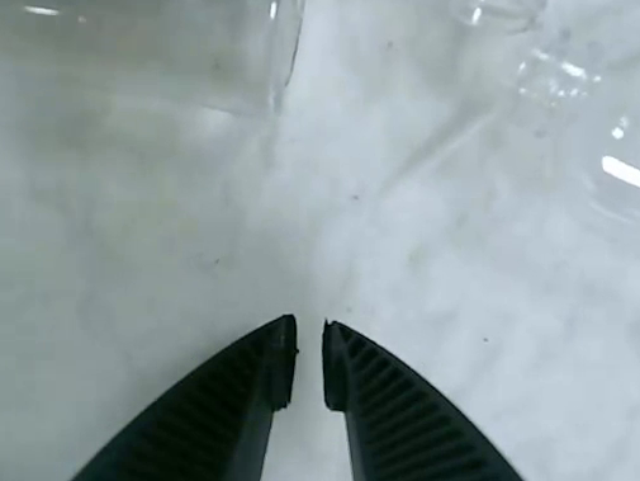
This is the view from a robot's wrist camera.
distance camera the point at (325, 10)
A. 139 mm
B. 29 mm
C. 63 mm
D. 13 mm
A
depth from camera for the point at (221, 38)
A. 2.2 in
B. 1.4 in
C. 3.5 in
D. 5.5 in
D
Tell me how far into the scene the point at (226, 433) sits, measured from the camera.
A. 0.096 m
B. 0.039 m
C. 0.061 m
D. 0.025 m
A
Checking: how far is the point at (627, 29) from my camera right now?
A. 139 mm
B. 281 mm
A
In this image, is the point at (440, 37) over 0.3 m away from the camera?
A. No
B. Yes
A
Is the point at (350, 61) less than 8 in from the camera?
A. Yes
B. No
A
